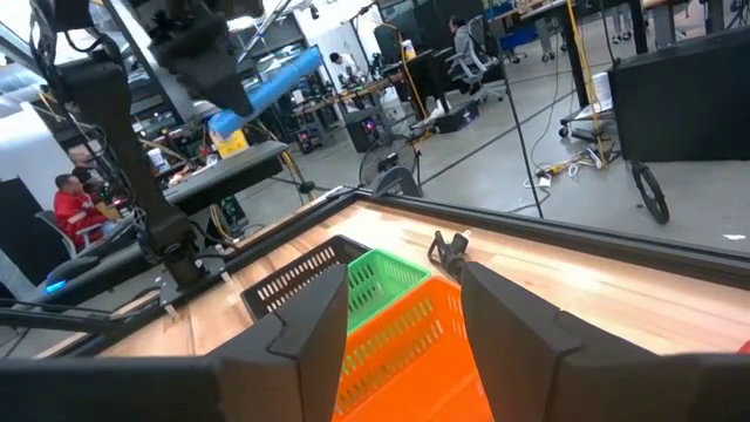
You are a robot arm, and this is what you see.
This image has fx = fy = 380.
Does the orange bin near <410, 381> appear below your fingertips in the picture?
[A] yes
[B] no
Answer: A
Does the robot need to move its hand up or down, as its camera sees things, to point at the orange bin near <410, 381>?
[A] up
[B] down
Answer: B
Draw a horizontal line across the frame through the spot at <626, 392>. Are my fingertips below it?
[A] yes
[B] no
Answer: B
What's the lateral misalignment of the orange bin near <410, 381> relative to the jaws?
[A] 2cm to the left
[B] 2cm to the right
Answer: B
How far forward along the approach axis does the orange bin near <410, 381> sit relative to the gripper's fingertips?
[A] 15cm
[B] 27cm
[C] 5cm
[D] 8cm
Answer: A
